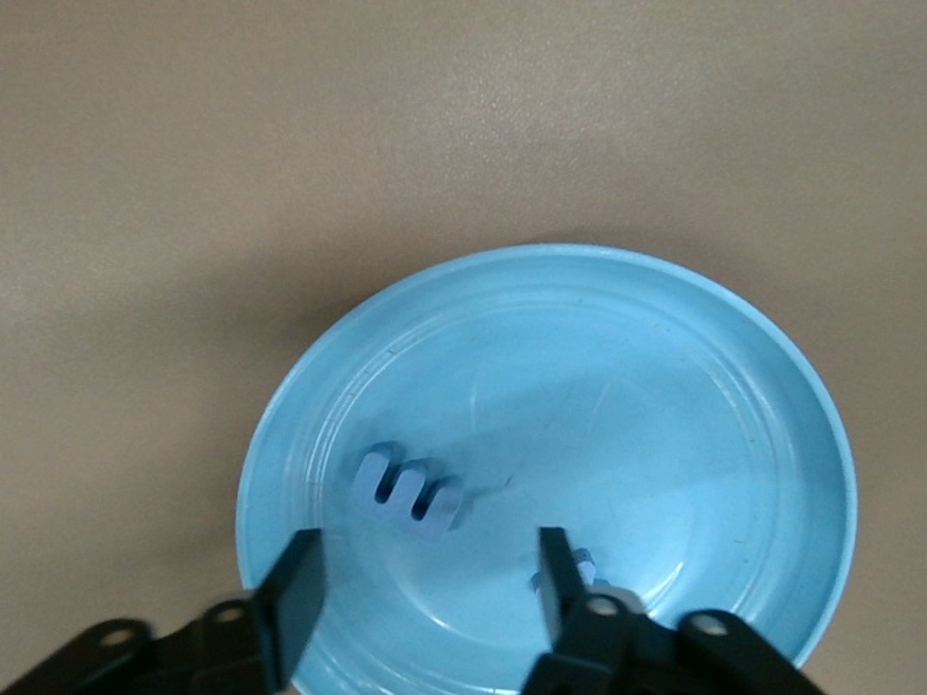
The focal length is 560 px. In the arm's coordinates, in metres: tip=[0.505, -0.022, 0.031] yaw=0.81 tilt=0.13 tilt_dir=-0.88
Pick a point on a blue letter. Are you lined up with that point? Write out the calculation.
Blue letter: at (410, 493)
Spot straight below the gripper: (435, 505)
Error right in the picture: about -0.008 m
Error up in the picture: about 0.006 m
Picture right, in the arm's axes = (cos(yaw), sin(yaw)) = (cos(0.81), sin(0.81)) = (0.689, 0.724)
Picture up, in the arm's axes = (-sin(yaw), cos(yaw)) = (-0.724, 0.689)
Move = error right * picture right + error up * picture up = -0.008 * (0.689, 0.724) + 0.006 * (-0.724, 0.689) = (-0.010, -0.002) m
Target = tip + move = (0.505, -0.022) + (-0.010, -0.002) = (0.495, -0.024) m
Length of the move = sqrt((-0.010)^2 + (-0.002)^2) = 0.010 m
Lined up (within 0.02 m)? 0.010 < 0.02, so yes
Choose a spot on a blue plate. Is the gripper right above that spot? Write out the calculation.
Blue plate: at (753, 362)
Spot straight below the gripper: (435, 505)
Error right in the picture: about 0.100 m
Error up in the picture: about 0.051 m
Picture right, in the arm's axes = (cos(yaw), sin(yaw)) = (cos(0.81), sin(0.81)) = (0.689, 0.724)
Picture up, in the arm's axes = (-sin(yaw), cos(yaw)) = (-0.724, 0.689)
Move = error right * picture right + error up * picture up = 0.100 * (0.689, 0.724) + 0.051 * (-0.724, 0.689) = (0.032, 0.108) m
Target = tip + move = (0.505, -0.022) + (0.032, 0.108) = (0.537, 0.086) m
Length of the move = sqrt(0.032^2 + 0.108^2) = 0.113 m
Lined up (within 0.02 m)? 0.113 >= 0.02, so no
